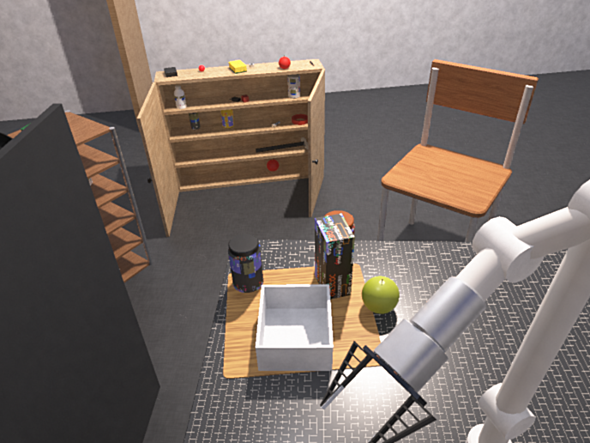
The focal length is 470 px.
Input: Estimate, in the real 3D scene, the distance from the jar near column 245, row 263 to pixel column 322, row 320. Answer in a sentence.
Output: They're about 21.1 cm apart.
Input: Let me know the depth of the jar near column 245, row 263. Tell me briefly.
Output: Roughly 103.3 cm.
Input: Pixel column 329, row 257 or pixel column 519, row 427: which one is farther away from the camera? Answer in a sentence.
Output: Pixel column 329, row 257 is further away.
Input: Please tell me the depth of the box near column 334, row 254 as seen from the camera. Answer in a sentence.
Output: I'd say 99.1 cm.
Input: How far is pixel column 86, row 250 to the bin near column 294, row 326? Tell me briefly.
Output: Close to 57.0 cm.
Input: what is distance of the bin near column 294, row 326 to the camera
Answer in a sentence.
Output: That's 100.7 cm.
